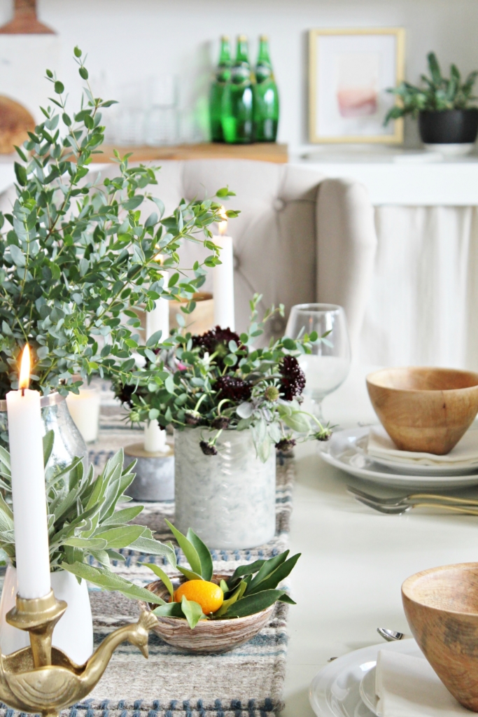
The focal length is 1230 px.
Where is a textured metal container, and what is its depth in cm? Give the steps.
Position in the image: (225, 489)
Edge pixels: (191, 428), (252, 547)
Apparent span = √((252 - 191)² + (547 - 428)²) = 134 px
True span ≈ 14.9 cm
Depth = focal length · true span / apparent span = 1230 · 14.9 / 134 = 136.8 cm
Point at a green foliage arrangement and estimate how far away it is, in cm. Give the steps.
Position in the image: (227, 385)
Edge pixels: (115, 383), (302, 389)
Apparent span = √((302 - 115)² + (389 - 383)²) = 187 px
True span ≈ 20.5 cm
Depth = focal length · true span / apparent span = 1230 · 20.5 / 187 = 134.8 cm
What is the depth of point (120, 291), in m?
1.197
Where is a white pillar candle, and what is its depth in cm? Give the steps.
Position in the image: (28, 486)
Edge pixels: (26, 346), (34, 596)
Apparent span = √((34 - 26)² + (596 - 346)²) = 250 px
True span ≈ 19.0 cm
Depth = focal length · true span / apparent span = 1230 · 19.0 / 250 = 93.5 cm
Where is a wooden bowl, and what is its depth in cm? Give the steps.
Position in the image: (205, 629)
Edge pixels: (142, 607), (257, 633)
Apparent span = √((257 - 142)² + (633 - 607)²) = 118 px
True span ≈ 10.9 cm
Depth = focal length · true span / apparent span = 1230 · 10.9 / 118 = 113.6 cm
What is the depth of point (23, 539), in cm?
93.6
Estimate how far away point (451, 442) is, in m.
1.558
